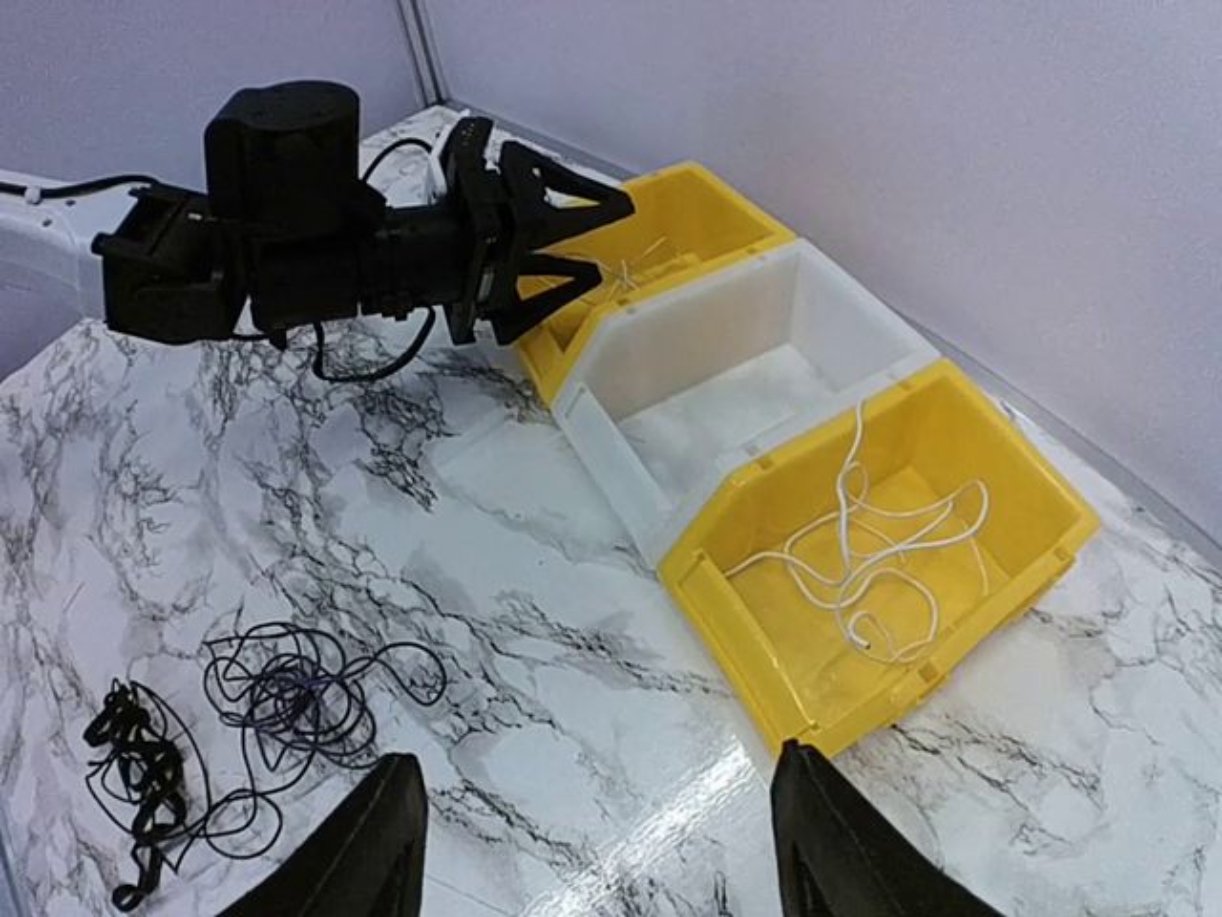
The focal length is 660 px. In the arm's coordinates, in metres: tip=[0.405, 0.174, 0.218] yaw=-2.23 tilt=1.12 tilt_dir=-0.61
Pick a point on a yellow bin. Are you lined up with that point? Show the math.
Yellow bin: pixel (694, 224)
Going straight down, the gripper lands at: (641, 855)
Gap right in the image ~ 0.060 m
Gap up in the image ~ 0.403 m
Image right, in the arm's axes = (cos(yaw), sin(yaw)) = (cos(-2.23), sin(-2.23)) = (-0.612, -0.790)
Image up, in the arm's axes = (-sin(yaw), cos(yaw)) = (0.790, -0.612)
Move = gap right * image right + gap up * image up = 0.060 * (-0.612, -0.790) + 0.403 * (0.790, -0.612) = (0.282, -0.294) m
Goal = tip + move = (0.405, 0.174) + (0.282, -0.294) = (0.687, -0.120) m
Length of the move = sqrt(0.282**2 + (-0.294)**2) = 0.407 m
Lined up (within 0.02 m)? 0.407 >= 0.02, so no
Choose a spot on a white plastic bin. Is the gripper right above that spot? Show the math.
White plastic bin: pixel (715, 371)
Going straight down, the gripper lands at: (641, 855)
Gap right in the image ~ 0.059 m
Gap up in the image ~ 0.277 m
Image right, in the arm's axes = (cos(yaw), sin(yaw)) = (cos(-2.23), sin(-2.23)) = (-0.612, -0.790)
Image up, in the arm's axes = (-sin(yaw), cos(yaw)) = (0.790, -0.612)
Move = gap right * image right + gap up * image up = 0.059 * (-0.612, -0.790) + 0.277 * (0.790, -0.612) = (0.183, -0.216) m
Goal = tip + move = (0.405, 0.174) + (0.183, -0.216) = (0.588, -0.042) m
Length of the move = sqrt(0.183**2 + (-0.216)**2) = 0.283 m
Lined up (within 0.02 m)? 0.283 >= 0.02, so no
